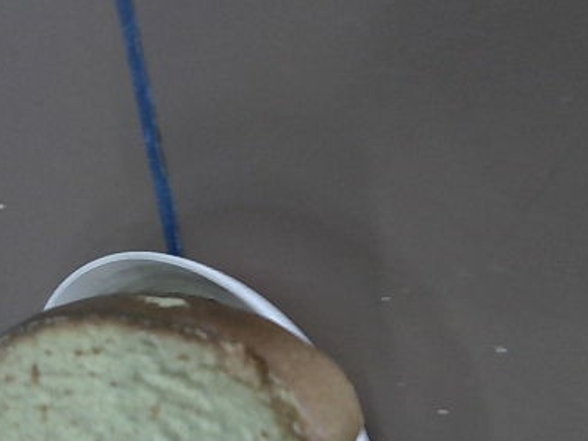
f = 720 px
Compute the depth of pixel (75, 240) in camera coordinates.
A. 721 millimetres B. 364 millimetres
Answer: B
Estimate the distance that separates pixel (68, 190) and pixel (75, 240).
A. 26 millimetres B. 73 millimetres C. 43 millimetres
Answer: A
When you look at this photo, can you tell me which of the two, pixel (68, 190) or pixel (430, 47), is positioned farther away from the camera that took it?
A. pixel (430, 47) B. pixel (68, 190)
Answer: B
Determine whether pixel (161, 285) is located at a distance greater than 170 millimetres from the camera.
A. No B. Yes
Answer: B
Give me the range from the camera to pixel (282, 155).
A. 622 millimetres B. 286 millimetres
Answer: B
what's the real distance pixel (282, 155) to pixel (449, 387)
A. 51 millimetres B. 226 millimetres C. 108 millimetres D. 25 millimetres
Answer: C
